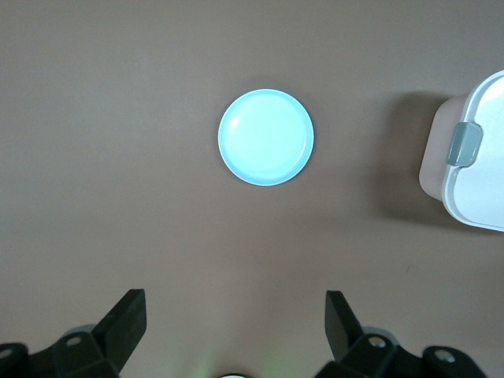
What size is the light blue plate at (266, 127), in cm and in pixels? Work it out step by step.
True size ≈ 18.6 cm
Opposite edges: (265, 89), (265, 185)
Apparent size = 185 − 89 = 96 px
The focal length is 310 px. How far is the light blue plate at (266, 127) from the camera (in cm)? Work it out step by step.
Depth = focal length × true size / apparent size = 310 × 18.6 / 96 = 60.1 cm
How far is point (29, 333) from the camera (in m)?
0.710
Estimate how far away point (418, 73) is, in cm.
58.1
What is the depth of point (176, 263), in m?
0.667
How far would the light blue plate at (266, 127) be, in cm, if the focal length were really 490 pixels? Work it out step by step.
Depth = focal length × true size / apparent size = 490 × 18.6 / 96 = 94.9 cm
